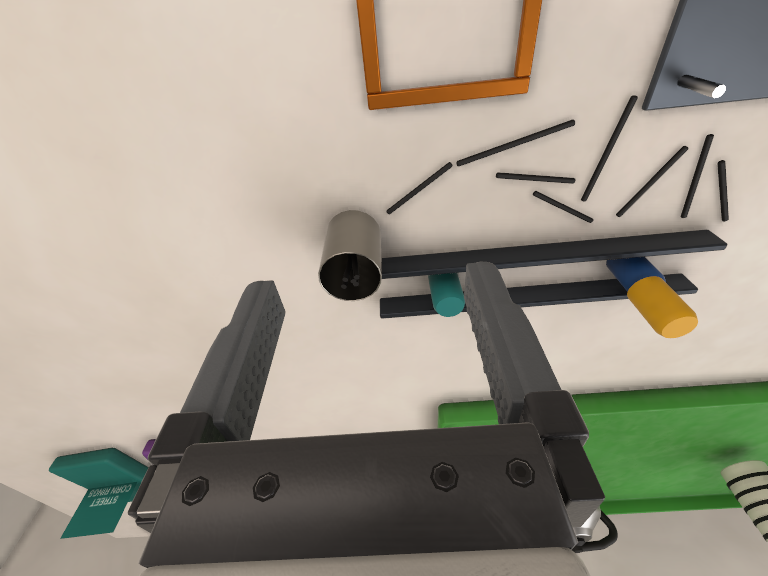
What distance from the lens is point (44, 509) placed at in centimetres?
161.2

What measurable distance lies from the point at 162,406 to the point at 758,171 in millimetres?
962

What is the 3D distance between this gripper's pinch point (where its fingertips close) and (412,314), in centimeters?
34.9

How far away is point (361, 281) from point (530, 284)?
247 mm

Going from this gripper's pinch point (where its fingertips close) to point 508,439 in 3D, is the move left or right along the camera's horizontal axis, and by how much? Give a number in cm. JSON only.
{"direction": "right", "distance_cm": 2.8}

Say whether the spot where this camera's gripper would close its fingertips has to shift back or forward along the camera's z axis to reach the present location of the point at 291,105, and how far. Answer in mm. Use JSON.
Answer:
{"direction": "forward", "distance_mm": 205}

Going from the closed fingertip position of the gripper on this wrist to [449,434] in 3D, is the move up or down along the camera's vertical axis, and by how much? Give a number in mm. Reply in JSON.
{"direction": "down", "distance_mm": 28}

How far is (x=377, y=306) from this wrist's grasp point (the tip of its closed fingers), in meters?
0.38

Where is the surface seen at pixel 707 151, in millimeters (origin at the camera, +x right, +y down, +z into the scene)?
(340, -144, 367)

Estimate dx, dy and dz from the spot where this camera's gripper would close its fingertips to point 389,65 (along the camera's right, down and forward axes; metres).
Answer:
(0.010, -0.201, 0.185)

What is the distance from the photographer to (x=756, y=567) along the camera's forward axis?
4.058 feet

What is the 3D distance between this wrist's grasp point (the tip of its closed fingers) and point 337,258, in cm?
30.5

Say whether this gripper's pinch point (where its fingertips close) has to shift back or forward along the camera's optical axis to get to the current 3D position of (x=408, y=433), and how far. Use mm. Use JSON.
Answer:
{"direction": "back", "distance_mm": 63}

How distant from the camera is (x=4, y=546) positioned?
1470 mm

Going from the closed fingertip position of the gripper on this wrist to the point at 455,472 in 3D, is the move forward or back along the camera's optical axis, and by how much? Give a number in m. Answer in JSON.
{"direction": "back", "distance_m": 0.070}

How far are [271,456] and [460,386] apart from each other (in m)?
0.63

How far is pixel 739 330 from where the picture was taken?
563 mm

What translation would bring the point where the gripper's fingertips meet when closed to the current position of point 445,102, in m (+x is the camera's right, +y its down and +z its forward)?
(0.064, -0.179, 0.206)

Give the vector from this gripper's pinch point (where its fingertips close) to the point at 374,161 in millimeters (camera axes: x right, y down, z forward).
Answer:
(-5, -135, 242)

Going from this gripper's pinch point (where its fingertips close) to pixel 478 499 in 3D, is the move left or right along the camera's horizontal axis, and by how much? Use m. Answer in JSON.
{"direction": "right", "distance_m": 0.020}
